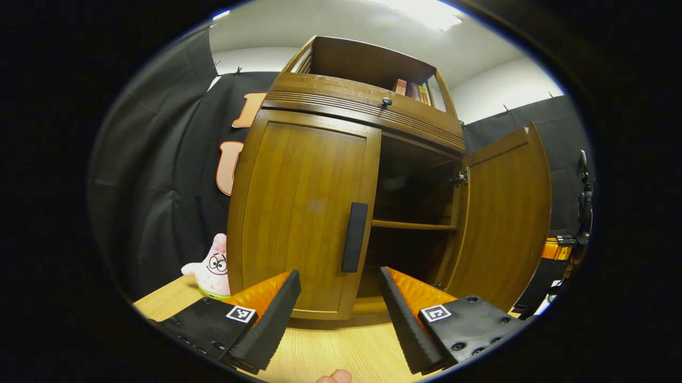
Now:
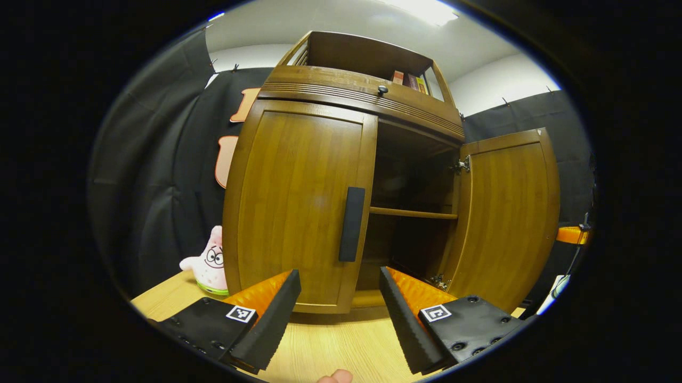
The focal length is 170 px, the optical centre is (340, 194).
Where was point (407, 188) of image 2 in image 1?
[407, 197]
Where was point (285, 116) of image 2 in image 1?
[289, 128]
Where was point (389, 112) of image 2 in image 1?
[392, 125]
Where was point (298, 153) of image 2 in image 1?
[303, 166]
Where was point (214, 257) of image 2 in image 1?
[216, 264]
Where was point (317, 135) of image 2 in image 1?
[321, 148]
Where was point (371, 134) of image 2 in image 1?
[374, 149]
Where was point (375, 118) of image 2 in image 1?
[378, 131]
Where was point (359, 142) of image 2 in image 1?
[362, 156]
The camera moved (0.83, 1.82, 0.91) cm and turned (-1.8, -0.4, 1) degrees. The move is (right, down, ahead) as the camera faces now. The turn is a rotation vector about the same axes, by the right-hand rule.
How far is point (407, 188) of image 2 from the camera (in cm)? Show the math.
In image 1: (407, 197)
Lens distortion: small
Without the rotation = (407, 197) rotated by (1.8, 0.4, -1) degrees = (408, 190)
Parallax in y = 190 - 188 = 2 px, too small to triangulate
Depth by eye: about 70.9 cm
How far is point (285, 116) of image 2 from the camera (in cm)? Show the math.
In image 1: (289, 128)
Lens distortion: too large to triangulate
Depth by eye: about 29.8 cm
